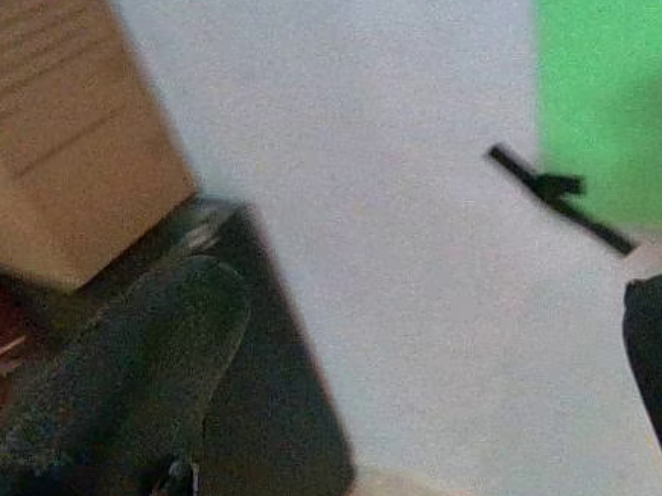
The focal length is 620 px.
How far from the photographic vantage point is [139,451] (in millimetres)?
69

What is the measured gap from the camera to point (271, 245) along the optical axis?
2.272 feet

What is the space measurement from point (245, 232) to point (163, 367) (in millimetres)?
576

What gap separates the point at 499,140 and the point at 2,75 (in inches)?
15.06

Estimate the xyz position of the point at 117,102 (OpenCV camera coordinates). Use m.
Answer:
(-0.189, -0.130, 0.569)

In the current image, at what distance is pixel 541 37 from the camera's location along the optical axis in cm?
37.3

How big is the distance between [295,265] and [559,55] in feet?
1.323

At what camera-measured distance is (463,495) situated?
0.841m

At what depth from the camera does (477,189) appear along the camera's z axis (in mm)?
479

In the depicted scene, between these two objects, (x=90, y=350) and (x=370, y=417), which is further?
(x=370, y=417)

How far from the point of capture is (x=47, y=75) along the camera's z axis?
1.714 ft

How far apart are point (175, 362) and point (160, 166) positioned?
0.561 meters

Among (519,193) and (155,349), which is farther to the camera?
(519,193)

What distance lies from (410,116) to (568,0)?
149 millimetres

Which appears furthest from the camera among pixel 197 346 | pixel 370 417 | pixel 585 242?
pixel 370 417

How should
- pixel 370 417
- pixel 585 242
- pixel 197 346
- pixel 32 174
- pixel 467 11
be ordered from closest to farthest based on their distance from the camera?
1. pixel 197 346
2. pixel 467 11
3. pixel 585 242
4. pixel 32 174
5. pixel 370 417

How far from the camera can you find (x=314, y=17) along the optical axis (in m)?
0.460

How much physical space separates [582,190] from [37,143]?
0.431 metres

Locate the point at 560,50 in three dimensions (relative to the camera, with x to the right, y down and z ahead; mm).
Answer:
(142, -122, 372)

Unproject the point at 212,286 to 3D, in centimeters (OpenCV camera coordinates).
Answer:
(-1.7, 0.6, 9.4)

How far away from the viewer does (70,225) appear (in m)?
0.561

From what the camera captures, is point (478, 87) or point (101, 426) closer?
point (101, 426)

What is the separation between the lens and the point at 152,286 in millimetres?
88
